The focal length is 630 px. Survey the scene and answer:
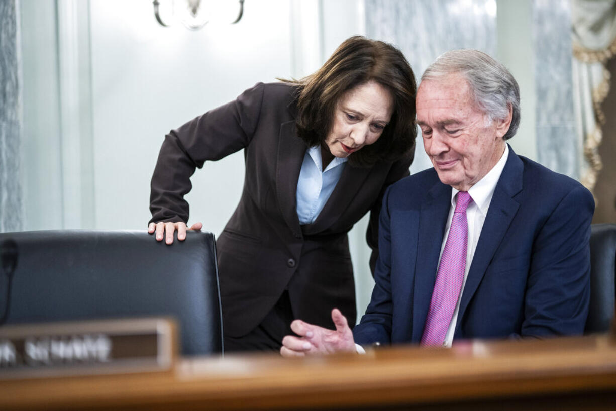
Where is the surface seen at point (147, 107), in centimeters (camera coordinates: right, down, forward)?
(-91, -56, 359)

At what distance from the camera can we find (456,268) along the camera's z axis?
61.1 inches

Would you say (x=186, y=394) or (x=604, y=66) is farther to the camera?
(x=604, y=66)

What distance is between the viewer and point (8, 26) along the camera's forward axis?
3172 millimetres

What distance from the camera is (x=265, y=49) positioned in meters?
3.68

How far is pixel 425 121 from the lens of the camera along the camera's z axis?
5.28ft

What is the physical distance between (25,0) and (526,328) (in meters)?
3.11

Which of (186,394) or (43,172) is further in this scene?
(43,172)

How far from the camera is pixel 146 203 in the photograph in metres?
3.58

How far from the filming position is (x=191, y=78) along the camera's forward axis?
3.62 m

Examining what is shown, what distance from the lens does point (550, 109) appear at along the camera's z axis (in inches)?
136

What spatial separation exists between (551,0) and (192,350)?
303cm

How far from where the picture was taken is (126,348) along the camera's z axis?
0.64 meters

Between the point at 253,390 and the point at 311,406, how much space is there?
0.06 m

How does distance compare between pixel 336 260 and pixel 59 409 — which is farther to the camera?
pixel 336 260

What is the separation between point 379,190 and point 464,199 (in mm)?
425

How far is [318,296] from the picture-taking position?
202 centimetres

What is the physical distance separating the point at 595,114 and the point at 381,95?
252cm

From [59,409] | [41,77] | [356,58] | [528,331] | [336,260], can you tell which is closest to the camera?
[59,409]

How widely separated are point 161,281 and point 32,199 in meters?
2.35

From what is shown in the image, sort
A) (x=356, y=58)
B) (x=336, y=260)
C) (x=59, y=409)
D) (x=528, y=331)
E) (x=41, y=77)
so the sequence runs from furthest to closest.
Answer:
(x=41, y=77)
(x=336, y=260)
(x=356, y=58)
(x=528, y=331)
(x=59, y=409)

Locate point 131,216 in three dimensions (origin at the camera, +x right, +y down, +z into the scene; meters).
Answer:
(-1.00, 0.06, 3.58)

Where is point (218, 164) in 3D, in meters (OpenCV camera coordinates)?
(-0.52, -0.24, 3.65)
